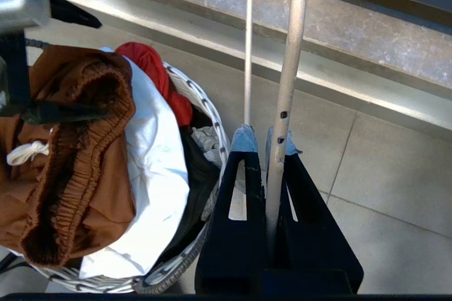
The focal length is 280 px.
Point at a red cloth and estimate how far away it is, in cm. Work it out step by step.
Location: (153, 70)
Edge pixels: (127, 42), (193, 118)
Span in pixels = sqrt((193 - 127)^2 + (118 - 42)^2) = 101 px
Actual span ≈ 15.4 cm
Depth = focal length * actual span / span in pixels = 280 * 15.4 / 101 = 42.7 cm
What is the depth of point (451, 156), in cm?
71.1
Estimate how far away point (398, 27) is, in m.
0.477
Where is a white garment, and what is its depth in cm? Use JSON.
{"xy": [153, 170], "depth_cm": 39.9}
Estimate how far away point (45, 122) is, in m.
0.254
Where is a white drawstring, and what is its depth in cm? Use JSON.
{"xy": [27, 153], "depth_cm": 31.7}
